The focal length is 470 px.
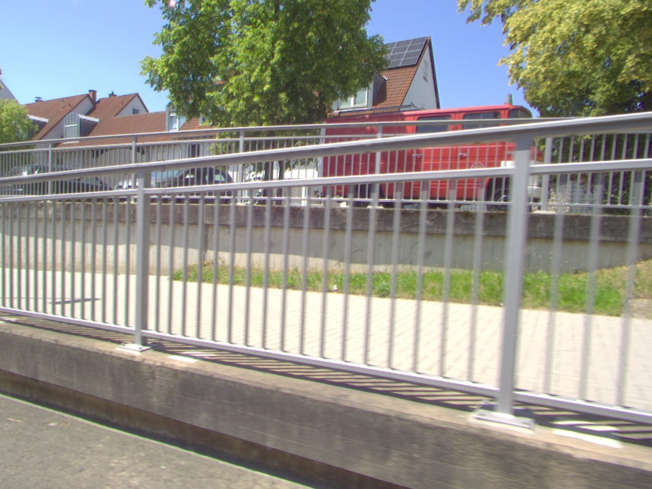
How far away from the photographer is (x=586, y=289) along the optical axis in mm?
5912

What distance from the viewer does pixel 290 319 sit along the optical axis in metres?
4.73

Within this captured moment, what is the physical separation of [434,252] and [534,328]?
2821 millimetres

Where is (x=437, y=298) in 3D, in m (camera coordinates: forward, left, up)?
(6.04, -1.37, -0.66)

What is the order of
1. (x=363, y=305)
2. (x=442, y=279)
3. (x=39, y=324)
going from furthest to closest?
1. (x=442, y=279)
2. (x=363, y=305)
3. (x=39, y=324)

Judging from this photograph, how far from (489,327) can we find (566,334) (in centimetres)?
62

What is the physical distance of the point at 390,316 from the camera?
5.05 meters

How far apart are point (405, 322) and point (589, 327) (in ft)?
5.49

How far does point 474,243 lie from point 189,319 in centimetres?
441

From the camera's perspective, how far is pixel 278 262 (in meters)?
7.94

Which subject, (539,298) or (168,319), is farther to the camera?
(539,298)

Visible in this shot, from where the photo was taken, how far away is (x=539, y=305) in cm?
560

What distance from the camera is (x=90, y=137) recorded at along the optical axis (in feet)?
30.1

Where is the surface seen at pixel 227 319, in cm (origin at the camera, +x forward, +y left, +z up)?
(471, 101, -73)

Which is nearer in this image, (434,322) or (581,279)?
(434,322)

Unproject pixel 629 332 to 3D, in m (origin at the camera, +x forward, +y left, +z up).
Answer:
(4.49, -2.67, -0.75)

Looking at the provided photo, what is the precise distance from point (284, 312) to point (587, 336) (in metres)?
2.85

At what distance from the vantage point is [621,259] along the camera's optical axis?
22.5 ft

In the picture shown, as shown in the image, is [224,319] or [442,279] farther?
[442,279]

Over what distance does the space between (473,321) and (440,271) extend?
2367 millimetres

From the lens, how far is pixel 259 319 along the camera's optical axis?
188 inches

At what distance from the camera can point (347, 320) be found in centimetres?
480

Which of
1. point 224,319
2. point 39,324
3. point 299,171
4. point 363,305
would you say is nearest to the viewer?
point 39,324
